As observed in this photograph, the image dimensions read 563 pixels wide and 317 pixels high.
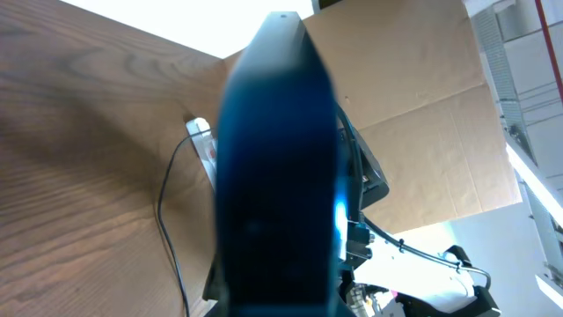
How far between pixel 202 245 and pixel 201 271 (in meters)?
0.050

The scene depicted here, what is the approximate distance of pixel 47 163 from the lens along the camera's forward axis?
31.9 cm

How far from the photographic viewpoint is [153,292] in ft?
1.299

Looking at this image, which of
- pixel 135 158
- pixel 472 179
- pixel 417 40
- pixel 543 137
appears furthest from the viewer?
pixel 543 137

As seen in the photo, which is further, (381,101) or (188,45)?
(381,101)

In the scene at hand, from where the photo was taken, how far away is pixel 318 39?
93.4cm

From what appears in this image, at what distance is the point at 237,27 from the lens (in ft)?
2.741

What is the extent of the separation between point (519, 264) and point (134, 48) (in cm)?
458.3

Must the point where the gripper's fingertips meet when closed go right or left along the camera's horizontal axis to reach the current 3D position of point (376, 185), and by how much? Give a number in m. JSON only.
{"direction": "right", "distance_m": 0.090}

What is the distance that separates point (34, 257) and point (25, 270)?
14mm

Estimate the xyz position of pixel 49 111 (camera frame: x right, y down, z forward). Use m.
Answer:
(-0.283, -0.057, 0.341)

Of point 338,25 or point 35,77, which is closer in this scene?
point 35,77

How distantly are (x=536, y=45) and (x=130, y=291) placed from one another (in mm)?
4050

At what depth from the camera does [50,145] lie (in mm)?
329

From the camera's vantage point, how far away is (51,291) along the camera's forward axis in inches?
11.01

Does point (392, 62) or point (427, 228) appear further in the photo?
point (427, 228)

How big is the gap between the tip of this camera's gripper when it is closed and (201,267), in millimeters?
474

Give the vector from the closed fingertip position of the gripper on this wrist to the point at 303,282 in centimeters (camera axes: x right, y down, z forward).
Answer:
(0.5, -0.9, -3.8)

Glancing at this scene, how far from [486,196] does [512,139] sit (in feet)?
10.372

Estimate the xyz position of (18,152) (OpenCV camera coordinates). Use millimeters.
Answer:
(-276, -6, 295)

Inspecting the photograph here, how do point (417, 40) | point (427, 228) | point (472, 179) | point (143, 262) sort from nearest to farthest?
point (143, 262) < point (417, 40) < point (472, 179) < point (427, 228)

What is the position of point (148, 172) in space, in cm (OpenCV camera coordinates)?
(-22.3, 2.2, 46.9)

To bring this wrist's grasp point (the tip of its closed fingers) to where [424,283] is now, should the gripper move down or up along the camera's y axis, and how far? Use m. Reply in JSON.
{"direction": "down", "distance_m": 0.113}

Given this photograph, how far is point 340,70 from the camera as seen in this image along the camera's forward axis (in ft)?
3.090

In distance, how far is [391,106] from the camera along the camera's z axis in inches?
37.02

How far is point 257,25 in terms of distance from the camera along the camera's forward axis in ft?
2.903

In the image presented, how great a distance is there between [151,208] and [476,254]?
419.8 centimetres
